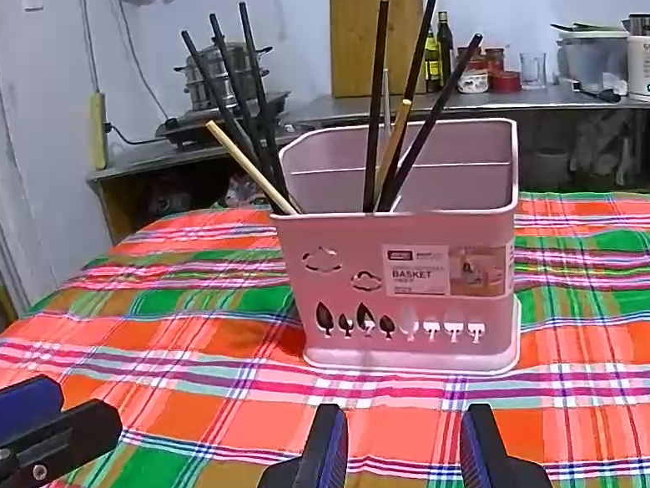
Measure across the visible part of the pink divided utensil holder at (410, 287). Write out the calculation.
Actual size ≈ 13.6 cm
Opposite edges: (282, 248), (513, 246)
Apparent size = √((513 − 282)² + (248 − 246)²) = 231 px
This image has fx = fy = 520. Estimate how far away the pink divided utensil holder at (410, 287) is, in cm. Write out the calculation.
Distance from the camera = focal length × actual size / apparent size = 520 × 13.6 / 231 = 30.6 cm
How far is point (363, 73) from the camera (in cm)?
157.5
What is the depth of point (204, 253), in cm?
54.5
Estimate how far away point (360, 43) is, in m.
1.54
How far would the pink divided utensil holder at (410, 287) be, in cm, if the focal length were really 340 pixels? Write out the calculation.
Distance from the camera = focal length × actual size / apparent size = 340 × 13.6 / 231 = 20.0 cm
